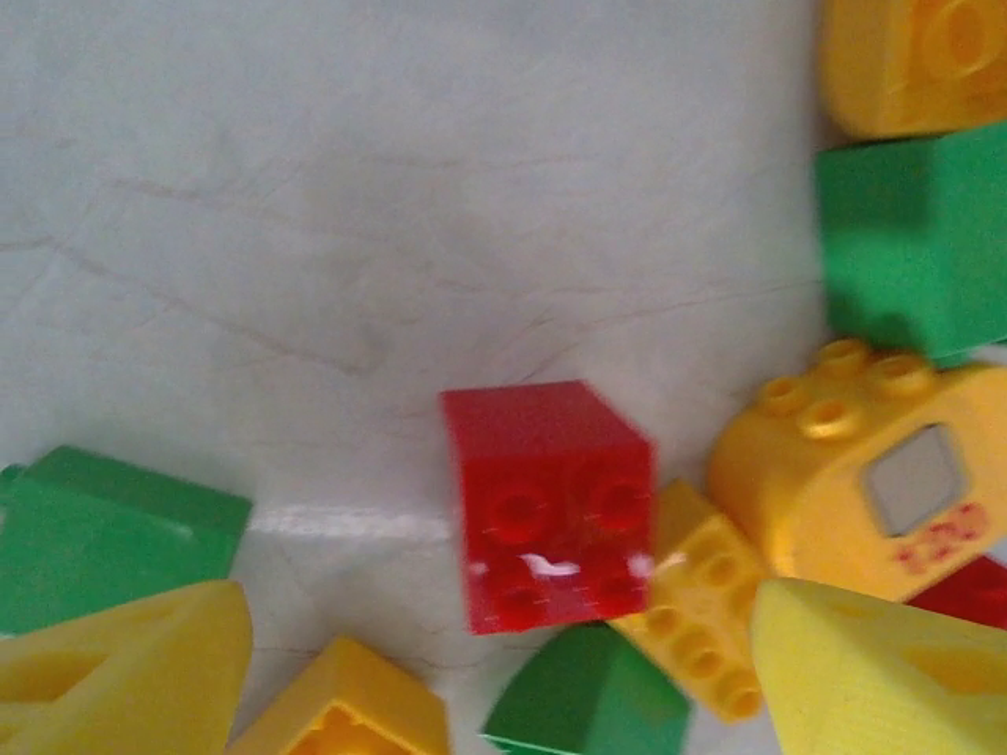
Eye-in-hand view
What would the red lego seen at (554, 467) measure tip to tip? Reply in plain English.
The actual length of the red lego seen at (554, 467) is close to 4.6 cm.
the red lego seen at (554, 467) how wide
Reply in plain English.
Measured across, the red lego seen at (554, 467) comes to 3.0 cm.
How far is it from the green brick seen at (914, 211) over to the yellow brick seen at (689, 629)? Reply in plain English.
The direct distance between the green brick seen at (914, 211) and the yellow brick seen at (689, 629) works out to 9.2 cm.
